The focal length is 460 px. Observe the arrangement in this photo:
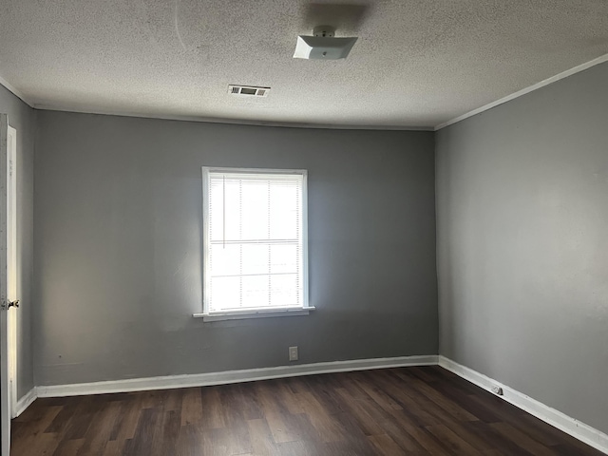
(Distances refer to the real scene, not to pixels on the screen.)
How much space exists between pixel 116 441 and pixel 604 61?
3.90 m

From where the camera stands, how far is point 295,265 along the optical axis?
4348 mm

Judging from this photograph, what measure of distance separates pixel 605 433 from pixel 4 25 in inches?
159

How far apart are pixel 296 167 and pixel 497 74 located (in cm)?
194

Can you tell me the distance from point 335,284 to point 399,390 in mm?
1121

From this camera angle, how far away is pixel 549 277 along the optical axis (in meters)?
3.22

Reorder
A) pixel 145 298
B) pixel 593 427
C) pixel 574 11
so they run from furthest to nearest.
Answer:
pixel 145 298 → pixel 593 427 → pixel 574 11

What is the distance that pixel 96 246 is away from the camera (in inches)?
153

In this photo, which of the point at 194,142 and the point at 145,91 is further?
the point at 194,142

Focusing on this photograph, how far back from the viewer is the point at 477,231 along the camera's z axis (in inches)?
158

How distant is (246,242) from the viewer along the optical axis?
420 centimetres

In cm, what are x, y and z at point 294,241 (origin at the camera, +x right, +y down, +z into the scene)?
(-9, 13, 434)

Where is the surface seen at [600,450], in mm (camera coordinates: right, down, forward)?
(1810, 1358, 2781)

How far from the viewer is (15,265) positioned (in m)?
3.41

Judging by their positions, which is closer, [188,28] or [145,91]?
[188,28]

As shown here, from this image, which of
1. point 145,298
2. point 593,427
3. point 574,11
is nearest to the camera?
point 574,11

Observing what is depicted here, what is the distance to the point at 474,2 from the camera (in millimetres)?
2057

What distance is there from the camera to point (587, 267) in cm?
292

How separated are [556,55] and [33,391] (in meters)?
4.48

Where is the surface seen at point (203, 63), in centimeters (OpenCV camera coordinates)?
(-61, -100, 278)

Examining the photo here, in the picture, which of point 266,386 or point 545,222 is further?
point 266,386

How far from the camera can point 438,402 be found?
11.9 feet

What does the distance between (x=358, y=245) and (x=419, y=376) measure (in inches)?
53.0
